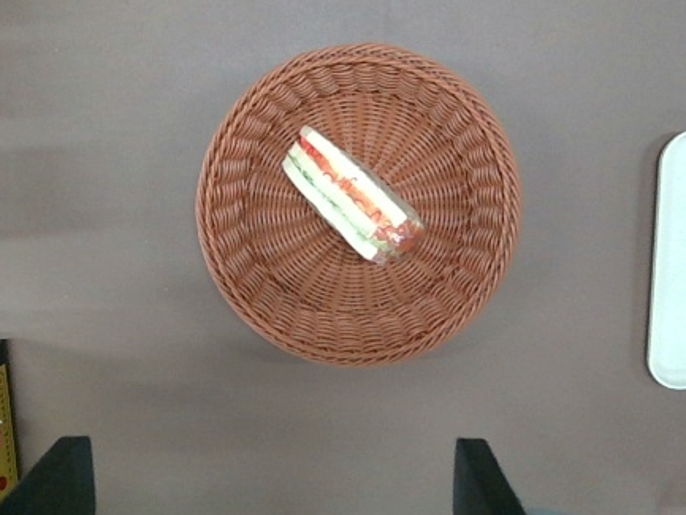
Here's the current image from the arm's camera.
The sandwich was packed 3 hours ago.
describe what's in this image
A wrapped sandwich sits in a brown woven basket on a grey surface, with a white object at the right edge, a yellow and black item at the lower left, and dark gripper fingers at the bottom.
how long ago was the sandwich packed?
3 hours
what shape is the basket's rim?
round
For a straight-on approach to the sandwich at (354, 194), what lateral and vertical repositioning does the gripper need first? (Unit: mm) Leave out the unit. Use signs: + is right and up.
[+39, +41]
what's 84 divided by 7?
12
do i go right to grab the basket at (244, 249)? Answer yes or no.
No
